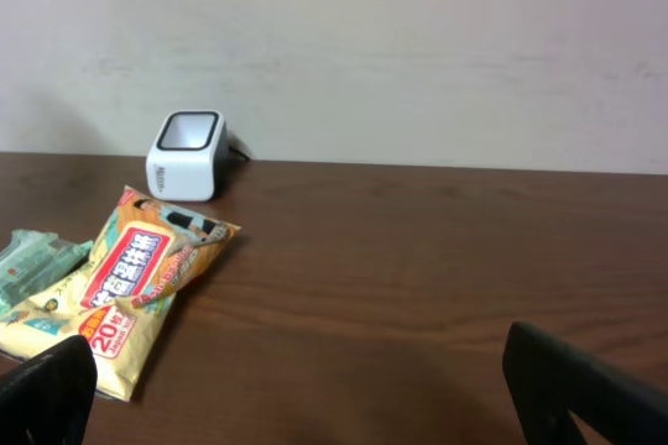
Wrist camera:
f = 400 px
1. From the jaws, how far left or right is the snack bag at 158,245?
11.4 centimetres left
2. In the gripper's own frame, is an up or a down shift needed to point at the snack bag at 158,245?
down
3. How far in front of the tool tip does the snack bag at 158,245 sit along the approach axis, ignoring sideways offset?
23.0 centimetres
